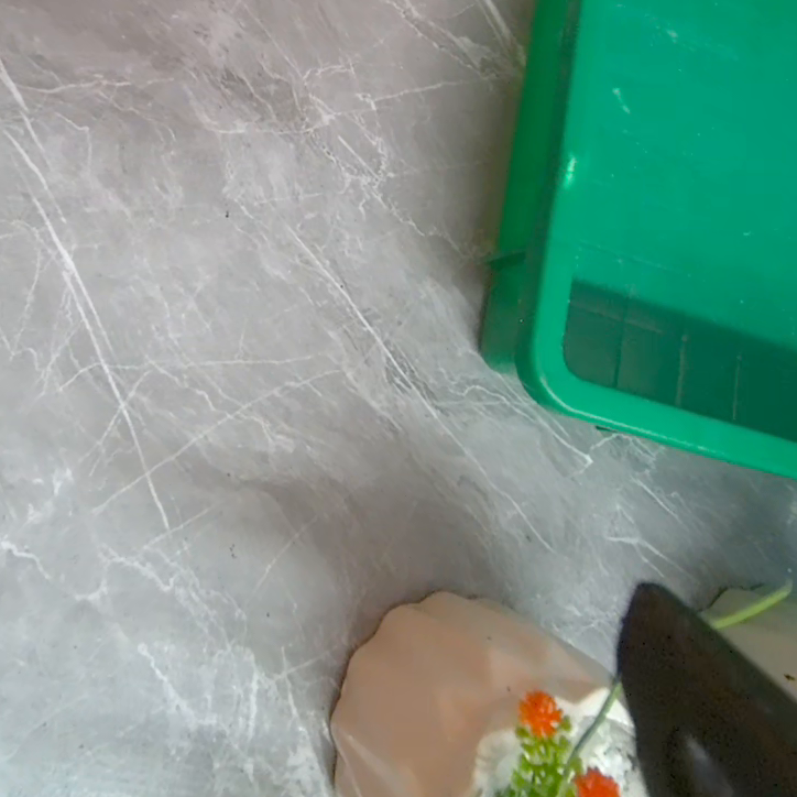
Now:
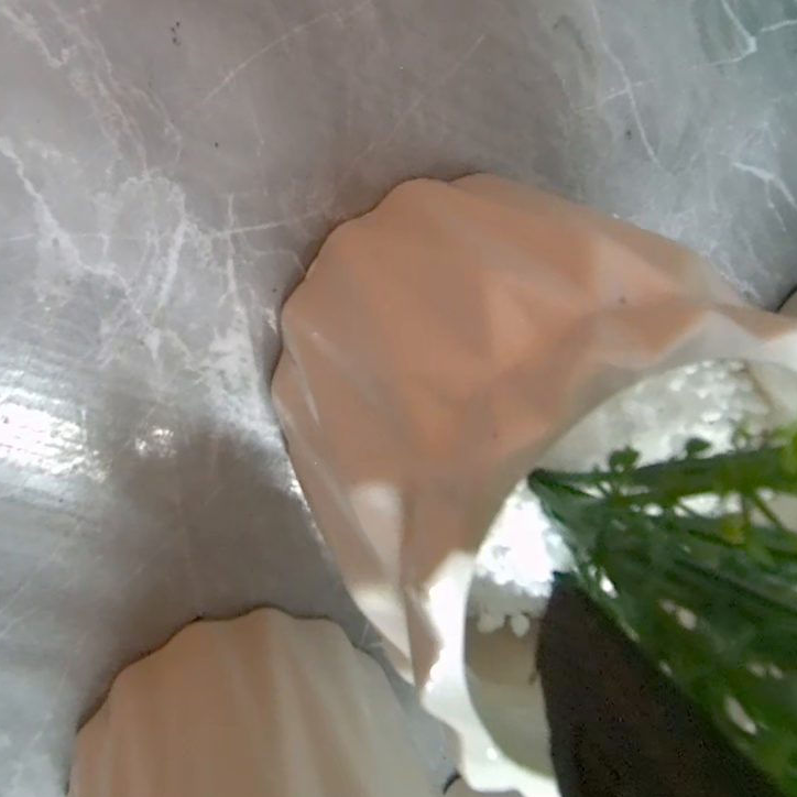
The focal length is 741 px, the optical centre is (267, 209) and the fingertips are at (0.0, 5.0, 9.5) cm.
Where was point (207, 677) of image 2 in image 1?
out of view
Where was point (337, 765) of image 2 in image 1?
out of view
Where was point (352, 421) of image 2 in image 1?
out of view
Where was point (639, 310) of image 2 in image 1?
[515, 696]
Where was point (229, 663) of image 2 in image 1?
out of view
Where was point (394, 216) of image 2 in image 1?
[384, 641]
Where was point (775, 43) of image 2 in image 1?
[603, 454]
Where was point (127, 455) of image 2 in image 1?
out of view
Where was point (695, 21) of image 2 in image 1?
[546, 455]
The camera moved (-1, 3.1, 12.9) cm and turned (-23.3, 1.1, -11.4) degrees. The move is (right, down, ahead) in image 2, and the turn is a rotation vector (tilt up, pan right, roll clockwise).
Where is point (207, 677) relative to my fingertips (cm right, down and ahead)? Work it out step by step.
In image 1: out of view, so can't triangulate
Depth by eye ~ 17.5 cm
Right of the camera ~ -1.4 cm
Down from the camera ~ 10.4 cm
Offset = (right, down, depth) - fingertips = (-1.4, 10.4, 17.5) - (0.0, 5.0, 9.5) = (-1.4, 5.4, 8.0) cm
Between the fingers? no
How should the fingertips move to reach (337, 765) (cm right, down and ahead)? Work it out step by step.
In image 1: out of view, so can't triangulate
Depth by eye ~ 15.5 cm
Right of the camera ~ 1.5 cm
Down from the camera ~ 10.9 cm
Offset = (right, down, depth) - fingertips = (1.5, 10.9, 15.5) - (0.0, 5.0, 9.5) = (1.5, 5.9, 6.0) cm
Between the fingers? no
